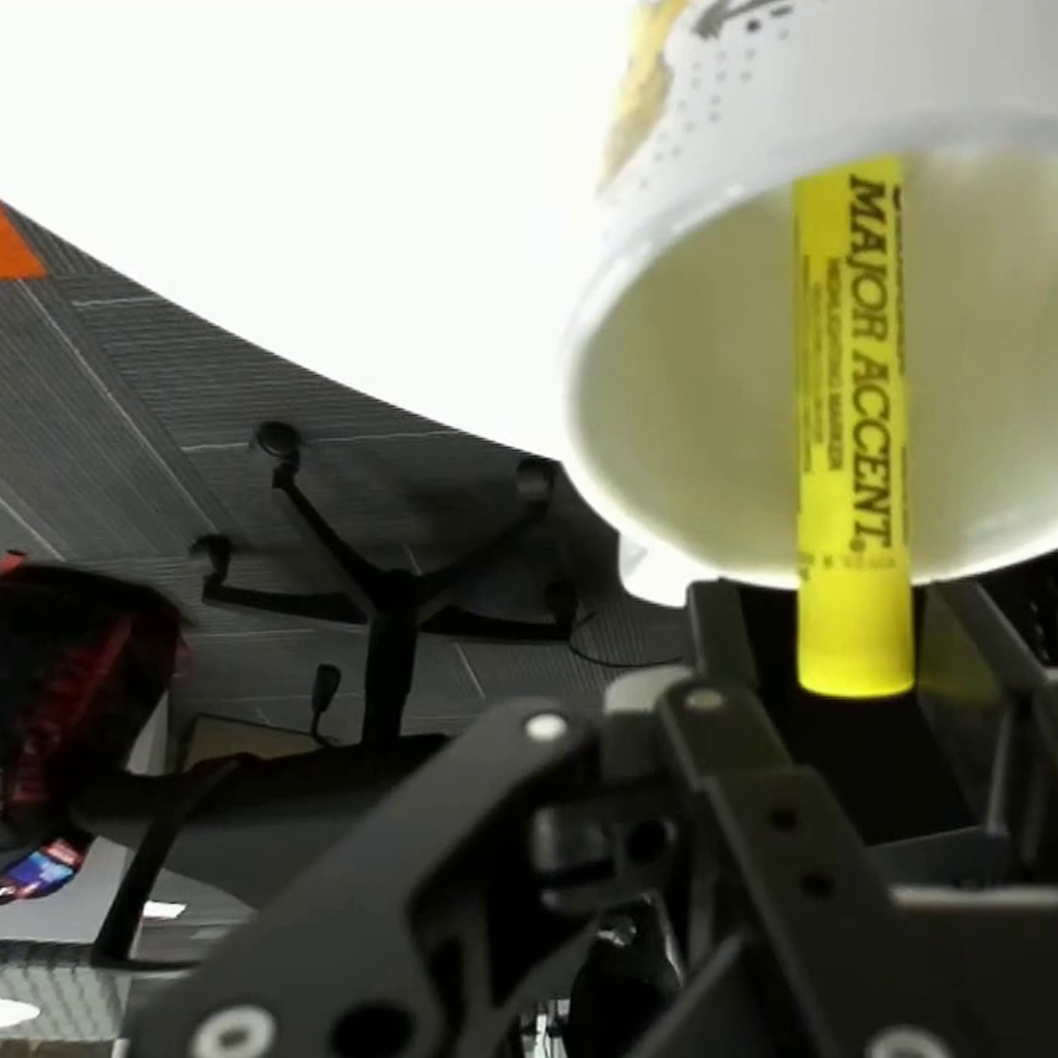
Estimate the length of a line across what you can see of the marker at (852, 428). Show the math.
True span ≈ 1.6 cm
Opposite edges: (796, 429), (906, 428)
Span in pixels = √((906 - 796)² + (429 - 428)²) = 110 px
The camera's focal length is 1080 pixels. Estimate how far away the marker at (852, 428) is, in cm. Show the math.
Distance = focal length · true span / span in pixels = 1080 · 1.6 / 110 = 15.7 cm
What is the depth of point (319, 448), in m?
1.54
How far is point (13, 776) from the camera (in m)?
1.66
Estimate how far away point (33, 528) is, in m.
1.73
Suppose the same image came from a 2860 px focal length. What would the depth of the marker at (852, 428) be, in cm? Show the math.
Distance = focal length · true span / span in pixels = 2860 · 1.6 / 110 = 41.6 cm
